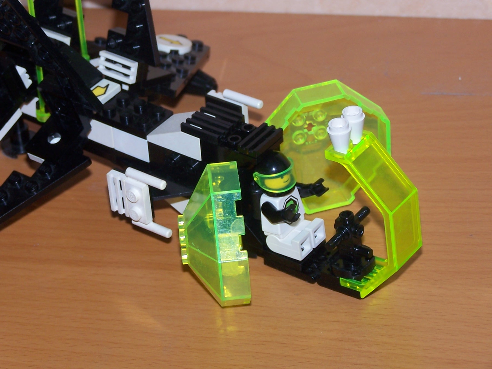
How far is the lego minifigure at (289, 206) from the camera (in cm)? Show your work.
Opposite edges: (258, 164), (306, 256)
Actual span ~ 3.5 cm
Span in pixels = sqrt((306 - 258)**2 + (256 - 164)**2) = 104 px
Focal length ~ 1910 px
Distance from the camera = focal length * actual span / span in pixels = 1910 * 3.5 / 104 = 64.3 cm
